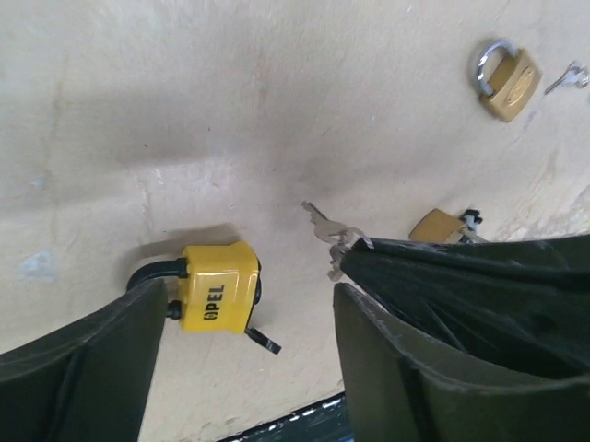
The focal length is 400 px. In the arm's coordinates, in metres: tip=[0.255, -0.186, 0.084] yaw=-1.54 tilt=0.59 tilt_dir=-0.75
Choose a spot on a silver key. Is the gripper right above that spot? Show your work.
Silver key: at (574, 77)
Going straight down, the gripper lands at: (195, 218)
Offset right in the picture ≈ 0.295 m
Offset up in the picture ≈ 0.063 m
Picture right, in the arm's axes = (cos(yaw), sin(yaw)) = (cos(-1.54), sin(-1.54)) = (0.031, -1.000)
Picture up, in the arm's axes = (-sin(yaw), cos(yaw)) = (1.000, 0.031)
Move = offset right * picture right + offset up * picture up = 0.295 * (0.031, -1.000) + 0.063 * (1.000, 0.031) = (0.072, -0.293) m
Target = tip + move = (0.255, -0.186) + (0.072, -0.293) = (0.327, -0.479) m
Length of the move = sqrt(0.072^2 + (-0.293)^2) = 0.302 m
Lined up (within 0.02 m)? 0.302 >= 0.02, so no
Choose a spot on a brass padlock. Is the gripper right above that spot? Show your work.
Brass padlock: at (509, 87)
Going straight down, the gripper lands at: (195, 218)
Offset right in the picture ≈ 0.205 m
Offset up in the picture ≈ 0.060 m
Picture right, in the arm's axes = (cos(yaw), sin(yaw)) = (cos(-1.54), sin(-1.54)) = (0.031, -1.000)
Picture up, in the arm's axes = (-sin(yaw), cos(yaw)) = (1.000, 0.031)
Move = offset right * picture right + offset up * picture up = 0.205 * (0.031, -1.000) + 0.060 * (1.000, 0.031) = (0.066, -0.203) m
Target = tip + move = (0.255, -0.186) + (0.066, -0.203) = (0.321, -0.389) m
Length of the move = sqrt(0.066^2 + (-0.203)^2) = 0.213 m
Lined up (within 0.02 m)? 0.213 >= 0.02, so no
